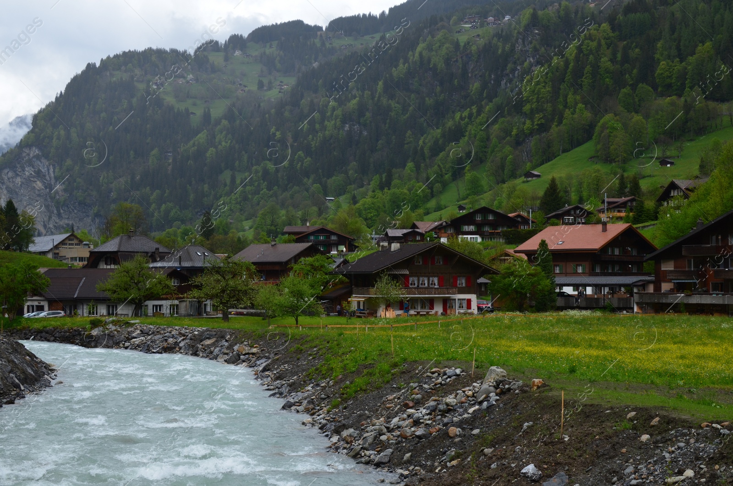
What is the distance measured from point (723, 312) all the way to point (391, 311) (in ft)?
93.5

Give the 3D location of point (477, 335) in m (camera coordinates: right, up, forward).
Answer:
(6.20, -5.20, 36.97)

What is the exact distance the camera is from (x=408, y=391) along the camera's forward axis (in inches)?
950

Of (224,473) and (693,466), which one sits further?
(224,473)

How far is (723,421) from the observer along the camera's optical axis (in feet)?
47.6

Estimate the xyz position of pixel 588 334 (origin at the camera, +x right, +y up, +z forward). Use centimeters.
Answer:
(1220, -500, 3622)

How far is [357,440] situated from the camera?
21.9 meters

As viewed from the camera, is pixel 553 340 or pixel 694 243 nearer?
pixel 553 340

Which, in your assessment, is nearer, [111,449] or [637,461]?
[637,461]

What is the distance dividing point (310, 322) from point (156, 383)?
71.7 ft

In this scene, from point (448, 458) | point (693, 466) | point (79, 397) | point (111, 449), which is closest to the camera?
point (693, 466)

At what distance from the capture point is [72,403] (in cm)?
3034

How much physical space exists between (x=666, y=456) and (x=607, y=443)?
152 centimetres

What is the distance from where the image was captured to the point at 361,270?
68.9 metres

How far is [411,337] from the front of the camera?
36.9m

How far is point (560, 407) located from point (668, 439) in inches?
135

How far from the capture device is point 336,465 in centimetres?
1992

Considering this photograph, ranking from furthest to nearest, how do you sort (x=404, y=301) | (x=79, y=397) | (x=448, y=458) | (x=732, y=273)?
(x=404, y=301) > (x=732, y=273) > (x=79, y=397) > (x=448, y=458)

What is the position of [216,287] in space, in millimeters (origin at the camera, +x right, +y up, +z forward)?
(-14240, -4226, 62375)

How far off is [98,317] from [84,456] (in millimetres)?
49883

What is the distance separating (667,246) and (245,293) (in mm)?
39662

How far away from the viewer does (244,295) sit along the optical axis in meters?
63.1

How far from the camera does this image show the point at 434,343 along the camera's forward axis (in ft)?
108
